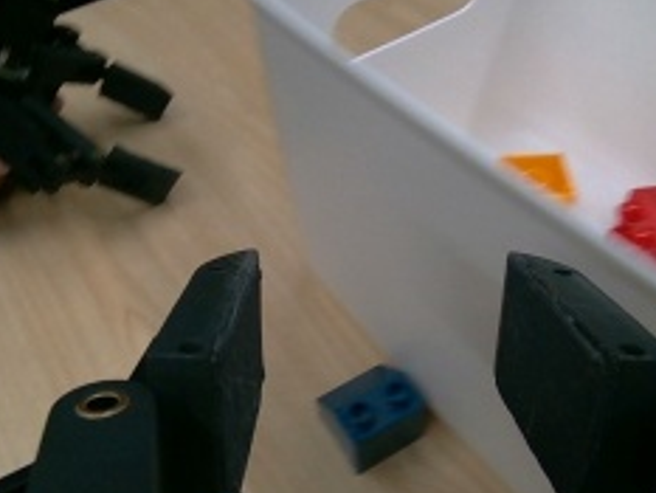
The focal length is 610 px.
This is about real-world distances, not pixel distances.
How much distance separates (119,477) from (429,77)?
0.895 ft

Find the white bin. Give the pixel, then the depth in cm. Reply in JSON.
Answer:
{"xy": [398, 243], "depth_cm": 18.6}

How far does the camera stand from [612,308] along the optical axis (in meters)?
0.084

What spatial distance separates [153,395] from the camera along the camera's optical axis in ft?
0.238

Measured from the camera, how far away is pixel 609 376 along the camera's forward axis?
0.072 meters

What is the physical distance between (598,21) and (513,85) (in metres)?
0.051

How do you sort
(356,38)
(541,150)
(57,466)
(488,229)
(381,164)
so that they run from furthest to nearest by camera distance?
(356,38) > (541,150) > (381,164) > (488,229) > (57,466)

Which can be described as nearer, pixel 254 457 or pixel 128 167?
pixel 254 457

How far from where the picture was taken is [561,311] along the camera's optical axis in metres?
0.083

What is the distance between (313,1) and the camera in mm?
238

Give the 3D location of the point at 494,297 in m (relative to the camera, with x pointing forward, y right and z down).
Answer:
(0.153, 0.042, 0.013)

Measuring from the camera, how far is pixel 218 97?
0.415 metres

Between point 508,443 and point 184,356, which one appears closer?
point 184,356

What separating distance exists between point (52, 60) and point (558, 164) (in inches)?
10.79

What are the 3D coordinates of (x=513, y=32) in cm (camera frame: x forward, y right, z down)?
(30.9, 9.2, -10.6)

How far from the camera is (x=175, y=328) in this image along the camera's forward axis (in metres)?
0.082

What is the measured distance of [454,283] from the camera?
16.7cm

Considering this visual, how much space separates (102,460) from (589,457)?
0.190 ft
